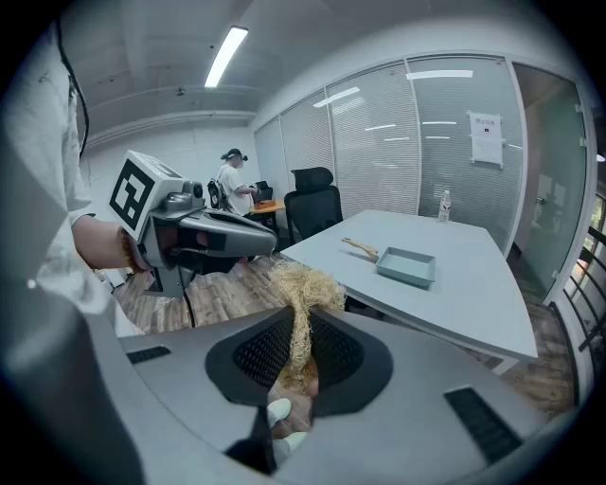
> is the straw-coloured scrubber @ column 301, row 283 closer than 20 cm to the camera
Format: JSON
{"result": true}
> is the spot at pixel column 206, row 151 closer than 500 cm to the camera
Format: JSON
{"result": true}
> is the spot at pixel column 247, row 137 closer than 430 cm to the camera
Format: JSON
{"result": true}
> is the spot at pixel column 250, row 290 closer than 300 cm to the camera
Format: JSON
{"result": true}
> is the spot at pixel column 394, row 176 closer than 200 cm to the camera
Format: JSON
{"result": true}
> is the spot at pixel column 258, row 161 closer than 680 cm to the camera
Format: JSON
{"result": true}
